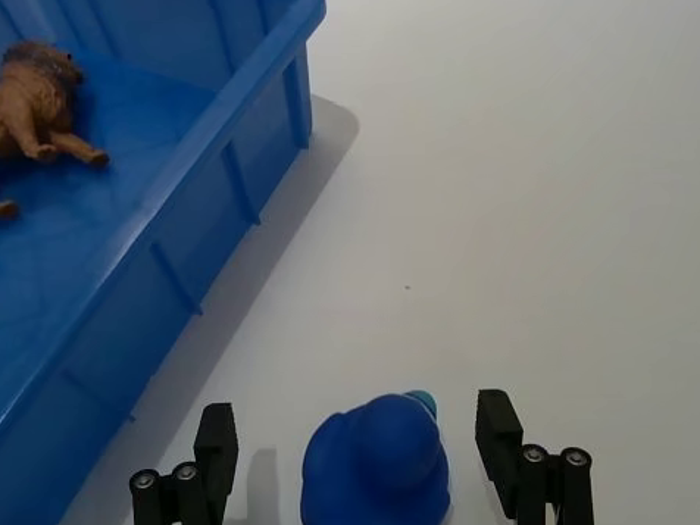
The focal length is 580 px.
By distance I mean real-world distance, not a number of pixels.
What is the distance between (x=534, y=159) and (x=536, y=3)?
11.5 cm

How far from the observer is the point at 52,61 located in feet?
0.852

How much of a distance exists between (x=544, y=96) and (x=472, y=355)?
0.479 ft

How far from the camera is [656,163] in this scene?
267 mm

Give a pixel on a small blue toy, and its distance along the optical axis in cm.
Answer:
(375, 471), 15.9 cm

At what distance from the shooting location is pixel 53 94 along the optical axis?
9.90 inches

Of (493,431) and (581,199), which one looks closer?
(493,431)

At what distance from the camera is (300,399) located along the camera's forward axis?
21.3 cm

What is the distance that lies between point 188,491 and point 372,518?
5.5cm

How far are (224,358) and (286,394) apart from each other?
0.028 meters

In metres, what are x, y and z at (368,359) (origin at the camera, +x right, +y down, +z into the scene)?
(0.007, 0.037, 0.220)

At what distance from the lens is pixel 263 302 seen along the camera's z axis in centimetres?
23.3

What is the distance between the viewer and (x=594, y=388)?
0.213 metres

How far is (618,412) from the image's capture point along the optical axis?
0.209m

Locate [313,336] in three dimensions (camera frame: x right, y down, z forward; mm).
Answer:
(-14, 29, 225)

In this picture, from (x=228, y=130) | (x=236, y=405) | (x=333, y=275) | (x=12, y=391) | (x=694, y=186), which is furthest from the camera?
(x=694, y=186)

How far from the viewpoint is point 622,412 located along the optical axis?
0.209 metres

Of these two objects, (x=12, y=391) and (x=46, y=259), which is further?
(x=46, y=259)
